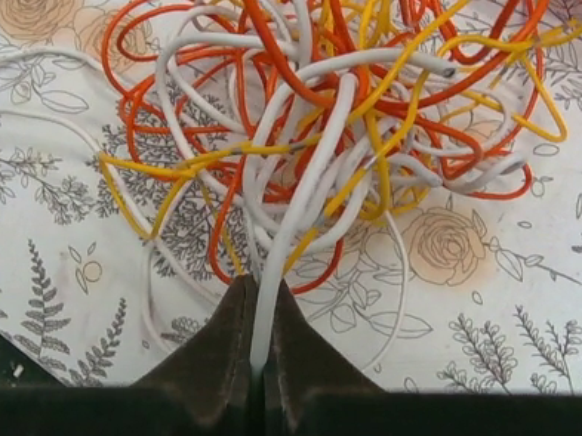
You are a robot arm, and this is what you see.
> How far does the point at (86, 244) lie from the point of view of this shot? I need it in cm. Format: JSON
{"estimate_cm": 21.1}
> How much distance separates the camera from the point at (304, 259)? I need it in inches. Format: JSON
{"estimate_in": 7.9}
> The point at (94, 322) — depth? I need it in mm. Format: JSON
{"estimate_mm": 206}
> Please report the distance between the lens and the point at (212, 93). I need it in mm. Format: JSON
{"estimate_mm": 213}
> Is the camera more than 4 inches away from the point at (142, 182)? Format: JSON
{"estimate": true}
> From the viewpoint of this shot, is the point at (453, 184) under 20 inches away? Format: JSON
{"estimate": true}
